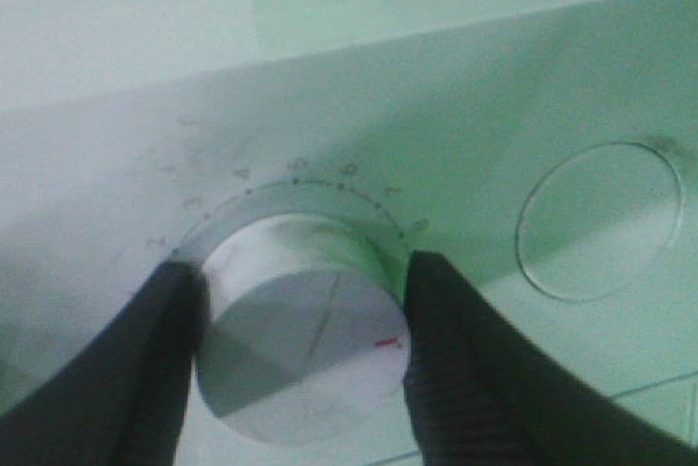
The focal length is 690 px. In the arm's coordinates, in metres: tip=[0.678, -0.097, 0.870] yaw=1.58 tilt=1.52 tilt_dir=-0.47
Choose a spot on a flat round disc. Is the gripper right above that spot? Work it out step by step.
Flat round disc: at (598, 220)
Where the gripper would land: (290, 312)
Gap right in the picture ≈ -0.009 m (measured parallel to the ground, though from here the point appears right of the landing spot)
Gap up in the picture ≈ -0.010 m (measured parallel to the ground, though from here the point appears above the landing spot)
Picture right, in the arm's axes = (cos(yaw), sin(yaw)) = (cos(1.58), sin(1.58)) = (-0.009, 1.000)
Picture up, in the arm's axes = (-sin(yaw), cos(yaw)) = (-1.000, -0.009)
Move = gap right * picture right + gap up * picture up = -0.009 * (-0.009, 1.000) + (-0.010) * (-1.000, -0.009) = (0.010, -0.009) m
Target = tip + move = (0.678, -0.097) + (0.010, -0.009) = (0.688, -0.106) m
Length of the move = sqrt(0.010^2 + (-0.009)^2) = 0.013 m
Lined up (within 0.02 m)? 0.013 < 0.02, so yes
